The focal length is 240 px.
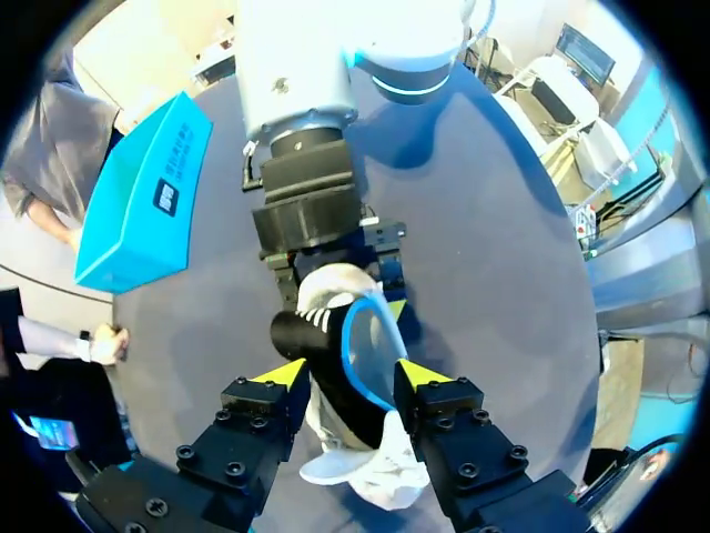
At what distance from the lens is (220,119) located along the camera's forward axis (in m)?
0.41

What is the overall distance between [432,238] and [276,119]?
22.3 cm

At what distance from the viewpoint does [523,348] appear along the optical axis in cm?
23.3

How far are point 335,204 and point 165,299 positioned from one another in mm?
383

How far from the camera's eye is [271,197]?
160mm

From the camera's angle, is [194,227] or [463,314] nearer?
[463,314]

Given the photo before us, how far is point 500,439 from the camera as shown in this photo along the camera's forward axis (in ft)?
0.16

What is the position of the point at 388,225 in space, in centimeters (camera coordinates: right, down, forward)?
(2.8, -3.7, 18.5)

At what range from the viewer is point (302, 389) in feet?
0.33

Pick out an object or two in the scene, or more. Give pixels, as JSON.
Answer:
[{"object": "thin blue insole", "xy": [353, 360]}]

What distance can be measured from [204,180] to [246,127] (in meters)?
0.31

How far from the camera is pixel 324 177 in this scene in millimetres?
154

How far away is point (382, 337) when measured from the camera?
172 mm

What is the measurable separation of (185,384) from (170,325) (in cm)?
10.3

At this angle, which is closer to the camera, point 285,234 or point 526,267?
point 285,234

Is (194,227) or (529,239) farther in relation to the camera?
(194,227)

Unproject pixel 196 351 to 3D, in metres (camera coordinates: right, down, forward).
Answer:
(-0.240, 0.122, 0.287)

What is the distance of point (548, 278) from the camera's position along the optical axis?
0.812 feet
